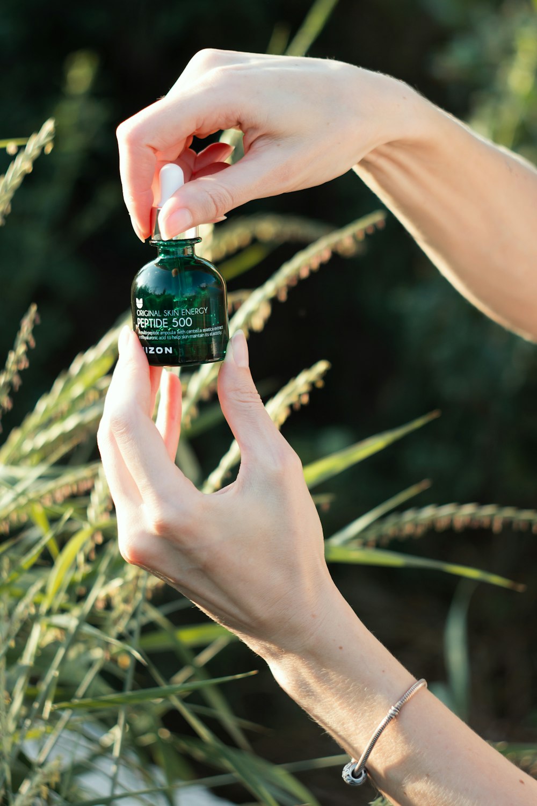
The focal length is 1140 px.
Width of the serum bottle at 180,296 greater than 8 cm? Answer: no
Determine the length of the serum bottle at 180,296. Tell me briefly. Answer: Lengthwise, the serum bottle at 180,296 comes in at around 8.7 cm.
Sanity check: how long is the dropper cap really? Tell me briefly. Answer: The real-world length of the dropper cap comes to approximately 3.3 cm.
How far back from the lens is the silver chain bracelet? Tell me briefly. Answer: Along the camera's viewing axis, the silver chain bracelet is 46.3 cm out.
